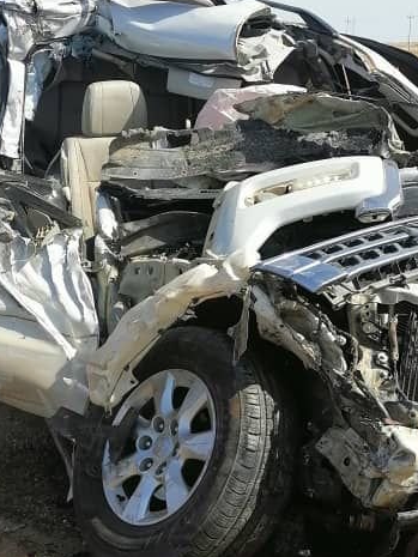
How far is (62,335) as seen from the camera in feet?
12.9

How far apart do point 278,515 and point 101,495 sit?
776mm

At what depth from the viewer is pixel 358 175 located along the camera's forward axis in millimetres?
3458

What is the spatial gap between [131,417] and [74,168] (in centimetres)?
166

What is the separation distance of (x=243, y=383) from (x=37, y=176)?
8.04 ft

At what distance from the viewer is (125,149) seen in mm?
4436

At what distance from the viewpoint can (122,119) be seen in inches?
204

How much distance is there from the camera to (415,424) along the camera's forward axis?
9.30 ft

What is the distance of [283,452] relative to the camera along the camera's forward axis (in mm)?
3141

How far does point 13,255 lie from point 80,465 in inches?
40.5

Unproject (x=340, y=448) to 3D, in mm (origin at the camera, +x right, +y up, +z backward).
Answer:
(420, -542, -2919)

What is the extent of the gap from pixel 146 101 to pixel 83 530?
2.73 metres

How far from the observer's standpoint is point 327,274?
3.01m

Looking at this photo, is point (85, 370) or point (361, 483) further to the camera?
point (85, 370)

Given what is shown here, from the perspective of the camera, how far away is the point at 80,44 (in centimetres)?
549

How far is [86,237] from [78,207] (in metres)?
0.38

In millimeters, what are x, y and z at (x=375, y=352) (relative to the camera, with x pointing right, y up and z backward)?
(536, -239, -2960)

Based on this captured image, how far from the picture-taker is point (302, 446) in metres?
3.20

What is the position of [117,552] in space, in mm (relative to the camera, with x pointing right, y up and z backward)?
(-327, -987, -3299)

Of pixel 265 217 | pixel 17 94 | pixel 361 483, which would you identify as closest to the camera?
pixel 361 483

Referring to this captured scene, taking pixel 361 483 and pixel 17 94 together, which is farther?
pixel 17 94

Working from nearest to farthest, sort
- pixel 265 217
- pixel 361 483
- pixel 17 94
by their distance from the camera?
pixel 361 483 → pixel 265 217 → pixel 17 94

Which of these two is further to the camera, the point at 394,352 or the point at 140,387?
the point at 140,387
